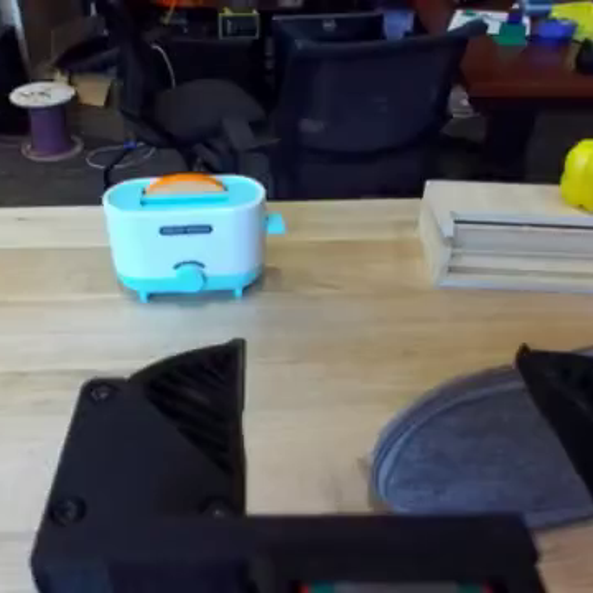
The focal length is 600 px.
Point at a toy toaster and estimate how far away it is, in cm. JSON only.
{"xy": [191, 223], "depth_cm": 49.3}
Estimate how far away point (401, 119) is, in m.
1.329
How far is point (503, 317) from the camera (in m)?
0.498
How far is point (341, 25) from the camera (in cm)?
218.9
